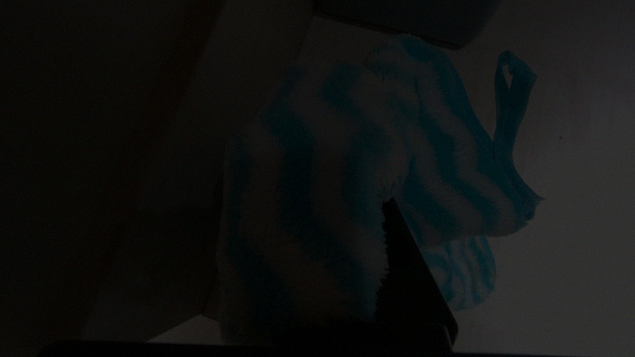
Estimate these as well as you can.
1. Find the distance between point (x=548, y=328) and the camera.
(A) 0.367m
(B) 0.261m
B
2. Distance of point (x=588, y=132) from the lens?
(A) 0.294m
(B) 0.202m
A
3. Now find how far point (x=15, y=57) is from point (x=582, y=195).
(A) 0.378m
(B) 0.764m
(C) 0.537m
A
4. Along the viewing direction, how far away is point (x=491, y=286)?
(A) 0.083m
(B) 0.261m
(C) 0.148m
B
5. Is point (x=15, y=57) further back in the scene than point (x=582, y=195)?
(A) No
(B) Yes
A
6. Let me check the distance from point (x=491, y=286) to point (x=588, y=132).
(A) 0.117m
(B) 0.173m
B
